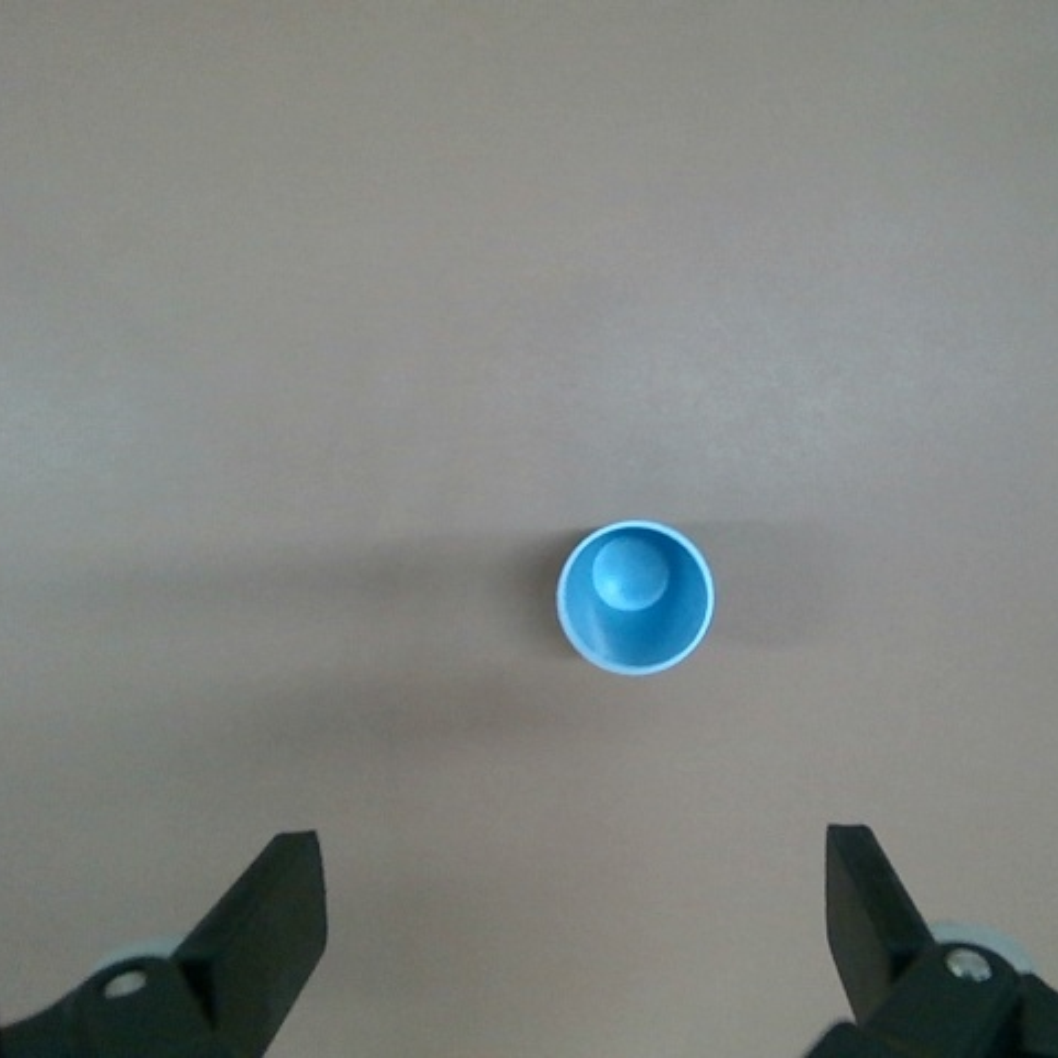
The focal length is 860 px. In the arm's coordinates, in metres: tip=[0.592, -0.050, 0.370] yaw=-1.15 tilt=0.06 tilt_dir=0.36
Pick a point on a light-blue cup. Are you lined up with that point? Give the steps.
Light-blue cup: at (633, 585)
Going straight down, the gripper lands at: (607, 591)
Gap right in the image ≈ 0.017 m
Gap up in the image ≈ 0.004 m
Image right, in the arm's axes = (cos(yaw), sin(yaw)) = (cos(-1.15), sin(-1.15)) = (0.408, -0.913)
Image up, in the arm's axes = (-sin(yaw), cos(yaw)) = (0.913, 0.408)
Move = gap right · image right + gap up · image up = 0.017 · (0.408, -0.913) + 0.004 · (0.913, 0.408) = (0.011, -0.014) m
Goal = tip + move = (0.592, -0.050) + (0.011, -0.014) = (0.603, -0.064) m
Distance to move = √(0.011² + (-0.014)²) = 0.018 m
Lined up (within 0.02 m)? 0.018 < 0.02, so yes
